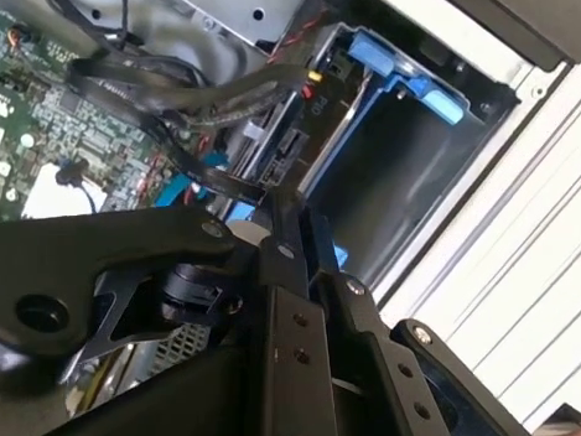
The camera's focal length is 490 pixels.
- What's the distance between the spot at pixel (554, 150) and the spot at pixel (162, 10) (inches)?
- 10.9 in.
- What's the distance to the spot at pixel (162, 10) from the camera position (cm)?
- 30.7 cm.
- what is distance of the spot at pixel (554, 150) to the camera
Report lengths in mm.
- 348 mm.
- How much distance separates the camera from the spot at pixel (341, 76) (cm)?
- 18.5 cm.
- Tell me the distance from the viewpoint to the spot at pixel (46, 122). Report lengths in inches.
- 12.4 in.
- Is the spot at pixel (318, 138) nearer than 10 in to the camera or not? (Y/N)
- Y.
